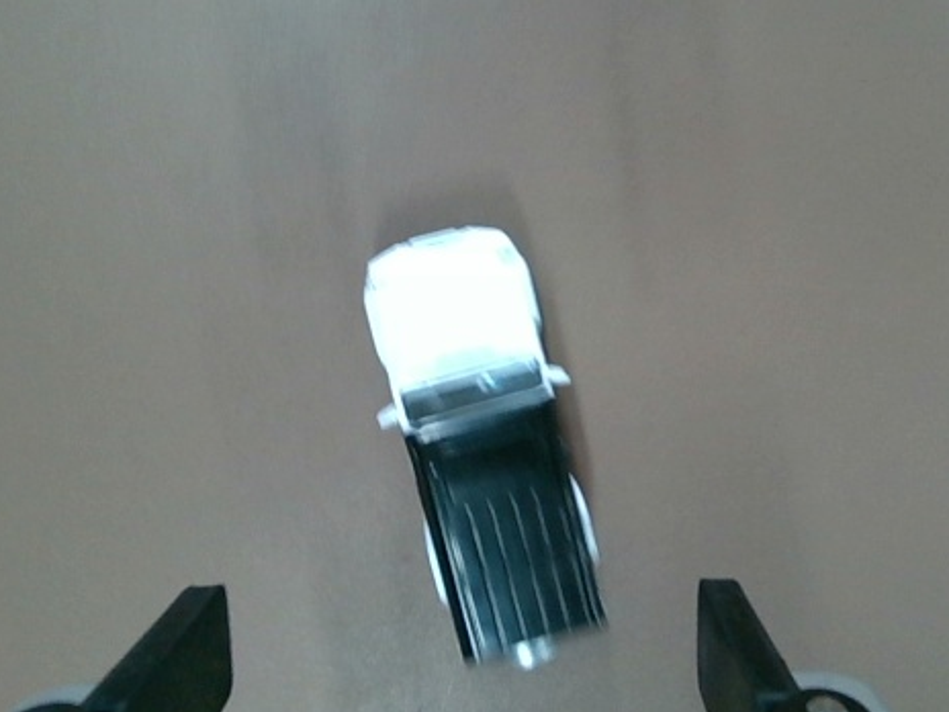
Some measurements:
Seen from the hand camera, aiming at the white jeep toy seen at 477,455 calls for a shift up.
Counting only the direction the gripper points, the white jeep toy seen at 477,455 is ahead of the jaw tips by 70 mm.
